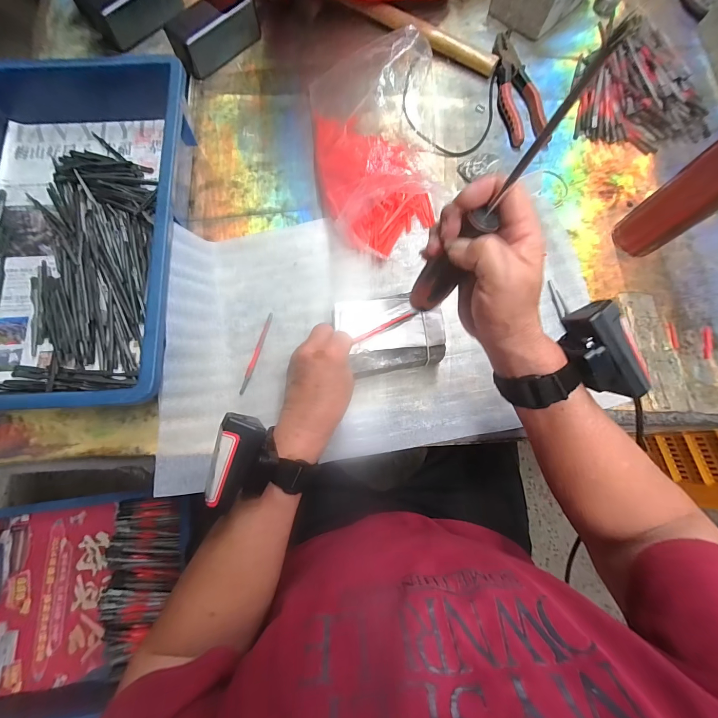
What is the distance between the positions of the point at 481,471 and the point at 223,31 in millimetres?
715

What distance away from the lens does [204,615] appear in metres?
0.235

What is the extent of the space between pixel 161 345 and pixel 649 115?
0.721m

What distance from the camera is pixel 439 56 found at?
508 mm

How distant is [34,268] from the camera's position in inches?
16.36

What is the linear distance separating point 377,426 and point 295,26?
63.0 centimetres

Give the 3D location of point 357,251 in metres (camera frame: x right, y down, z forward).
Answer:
(-0.002, -0.139, 0.430)

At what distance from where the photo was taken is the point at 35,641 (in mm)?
519

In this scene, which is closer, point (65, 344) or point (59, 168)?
point (65, 344)

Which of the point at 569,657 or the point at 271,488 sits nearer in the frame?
the point at 569,657

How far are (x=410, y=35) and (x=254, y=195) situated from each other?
27.1cm

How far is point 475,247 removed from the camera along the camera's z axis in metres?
0.210

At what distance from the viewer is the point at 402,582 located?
242 millimetres

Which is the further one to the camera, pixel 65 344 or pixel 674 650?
pixel 65 344

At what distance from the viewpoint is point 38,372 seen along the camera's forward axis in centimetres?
38.4

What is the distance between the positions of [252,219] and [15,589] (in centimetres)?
69.6

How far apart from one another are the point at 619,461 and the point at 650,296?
30.5 centimetres

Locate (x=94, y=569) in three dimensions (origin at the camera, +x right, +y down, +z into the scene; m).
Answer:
(-0.433, 0.344, 0.543)

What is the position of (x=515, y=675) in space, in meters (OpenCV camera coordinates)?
(0.081, 0.164, 0.172)

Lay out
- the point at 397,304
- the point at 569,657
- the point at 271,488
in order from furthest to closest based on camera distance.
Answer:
the point at 397,304
the point at 271,488
the point at 569,657

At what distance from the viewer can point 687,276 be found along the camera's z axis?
17.38 inches

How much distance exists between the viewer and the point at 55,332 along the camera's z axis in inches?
15.42

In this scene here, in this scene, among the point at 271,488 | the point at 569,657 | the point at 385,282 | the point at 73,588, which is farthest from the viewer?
the point at 73,588
